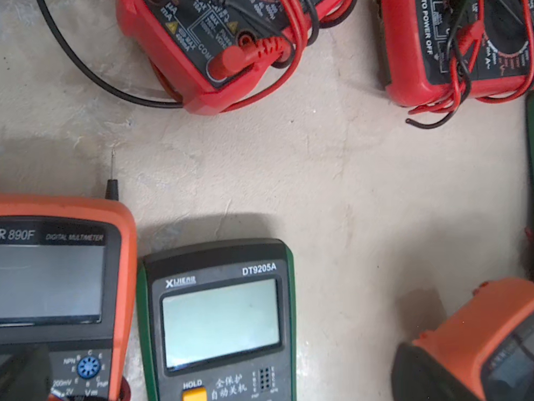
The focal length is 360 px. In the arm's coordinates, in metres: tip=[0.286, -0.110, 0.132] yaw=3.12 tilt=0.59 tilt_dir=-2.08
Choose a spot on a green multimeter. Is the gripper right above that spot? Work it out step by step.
Green multimeter: pixel (216, 291)
Spot straight below the gripper: (169, 276)
Gap right in the image ~ 0.024 m
Gap up in the image ~ -0.008 m
Image right, in the arm's axes = (cos(yaw), sin(yaw)) = (cos(3.12), sin(3.12)) = (-1.000, 0.022)
Image up, in the arm's axes = (-sin(yaw), cos(yaw)) = (-0.022, -1.000)
Move = gap right * image right + gap up * image up = 0.024 * (-1.000, 0.022) + (-0.008) * (-0.022, -1.000) = (-0.024, 0.009) m
Goal = tip + move = (0.286, -0.110) + (-0.024, 0.009) = (0.262, -0.101) m
Distance to move = sqrt((-0.024)**2 + 0.009**2) = 0.026 m
Lined up (within 0.02 m)? 0.026 >= 0.02, so no
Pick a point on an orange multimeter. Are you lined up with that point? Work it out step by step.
Orange multimeter: pixel (499, 345)
Spot straight below the gripper: (169, 276)
Gap right in the image ~ 0.176 m
Gap up in the image ~ -0.039 m
Image right, in the arm's axes = (cos(yaw), sin(yaw)) = (cos(3.12), sin(3.12)) = (-1.000, 0.022)
Image up, in the arm's axes = (-sin(yaw), cos(yaw)) = (-0.022, -1.000)
Move = gap right * image right + gap up * image up = 0.176 * (-1.000, 0.022) + (-0.039) * (-0.022, -1.000) = (-0.175, 0.043) m
Goal = tip + move = (0.286, -0.110) + (-0.175, 0.043) = (0.111, -0.067) m
Distance to move = sqrt((-0.175)**2 + 0.043**2) = 0.180 m
Lined up (within 0.02 m)? 0.180 >= 0.02, so no
